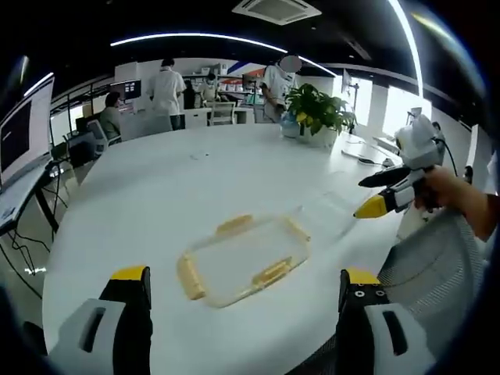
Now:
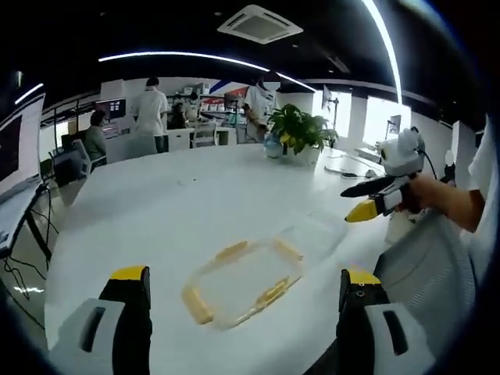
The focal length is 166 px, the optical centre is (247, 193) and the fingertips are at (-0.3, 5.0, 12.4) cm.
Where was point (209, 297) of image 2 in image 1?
[204, 272]
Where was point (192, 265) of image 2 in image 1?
[191, 237]
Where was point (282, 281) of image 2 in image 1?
[283, 262]
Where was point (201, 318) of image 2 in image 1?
[193, 293]
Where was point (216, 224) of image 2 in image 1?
[223, 198]
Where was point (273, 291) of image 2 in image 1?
[272, 271]
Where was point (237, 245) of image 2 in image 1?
[241, 219]
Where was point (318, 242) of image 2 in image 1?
[328, 224]
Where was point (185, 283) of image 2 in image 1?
[181, 255]
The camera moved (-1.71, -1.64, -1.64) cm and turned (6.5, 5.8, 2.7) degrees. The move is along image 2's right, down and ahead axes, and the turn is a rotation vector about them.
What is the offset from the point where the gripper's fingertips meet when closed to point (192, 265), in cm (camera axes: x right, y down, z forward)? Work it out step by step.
In image 1: (191, 237)
Lens distortion: too large to triangulate
Depth by eye: about 24.7 cm
Right of the camera: about -9.1 cm
Down from the camera: about 11.9 cm
From the fingertips = (right, down, depth) - fingertips = (-9.1, 11.9, 24.7) - (-0.3, 5.0, 12.4) = (-8.8, 6.9, 12.3) cm
Would closing now pinch that exact spot? no
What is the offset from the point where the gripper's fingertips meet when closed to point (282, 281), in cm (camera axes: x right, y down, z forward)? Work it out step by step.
In image 1: (283, 262)
Lens distortion: too large to triangulate
Depth by eye: about 20.2 cm
Right of the camera: about 4.9 cm
Down from the camera: about 12.2 cm
From the fingertips = (right, down, depth) - fingertips = (4.9, 12.2, 20.2) - (-0.3, 5.0, 12.4) = (5.2, 7.2, 7.8) cm
Would closing now pinch that exact spot? no
